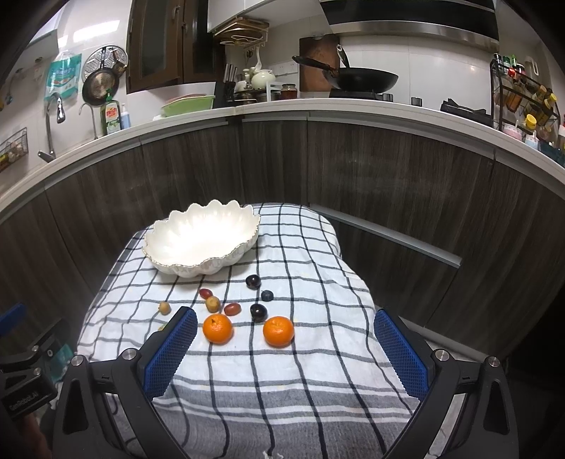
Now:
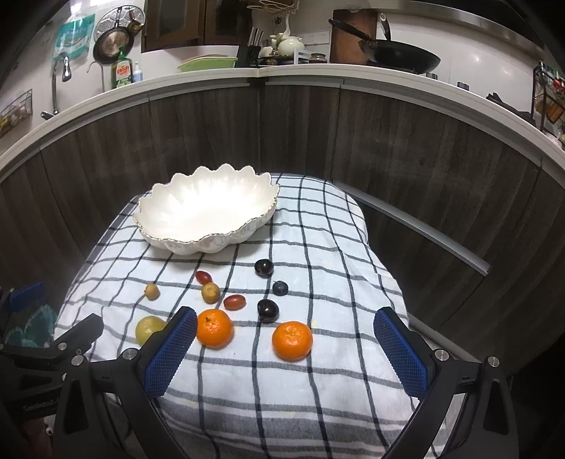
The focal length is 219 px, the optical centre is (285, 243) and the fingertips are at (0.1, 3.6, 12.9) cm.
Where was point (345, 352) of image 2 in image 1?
[320, 337]
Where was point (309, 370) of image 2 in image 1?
[294, 352]
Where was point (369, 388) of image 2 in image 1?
[342, 361]
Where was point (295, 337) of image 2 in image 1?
[279, 327]
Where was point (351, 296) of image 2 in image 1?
[324, 296]
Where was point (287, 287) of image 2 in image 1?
[272, 294]
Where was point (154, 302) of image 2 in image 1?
[167, 315]
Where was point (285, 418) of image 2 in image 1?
[278, 391]
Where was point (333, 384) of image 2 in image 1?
[313, 361]
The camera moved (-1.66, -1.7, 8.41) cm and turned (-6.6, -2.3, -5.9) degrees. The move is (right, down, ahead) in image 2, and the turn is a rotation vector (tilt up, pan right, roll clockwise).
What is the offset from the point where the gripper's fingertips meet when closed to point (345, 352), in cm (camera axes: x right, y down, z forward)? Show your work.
In image 1: (320, 337)
Lens distortion: too large to triangulate
Estimated depth ≈ 21.4 cm
Right of the camera ≈ 6.6 cm
Down from the camera ≈ 12.1 cm
Offset = (right, down, depth) − fingertips = (6.6, 12.1, 21.4) − (0.1, 3.6, 12.9) = (6.5, 8.5, 8.5) cm
Between the fingers? no
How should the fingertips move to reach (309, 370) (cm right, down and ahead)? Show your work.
In image 1: (294, 352)
Lens distortion: too large to triangulate
Estimated depth ≈ 20.7 cm
Right of the camera ≈ 2.6 cm
Down from the camera ≈ 13.7 cm
Offset = (right, down, depth) − fingertips = (2.6, 13.7, 20.7) − (0.1, 3.6, 12.9) = (2.5, 10.1, 7.8) cm
Between the fingers? no
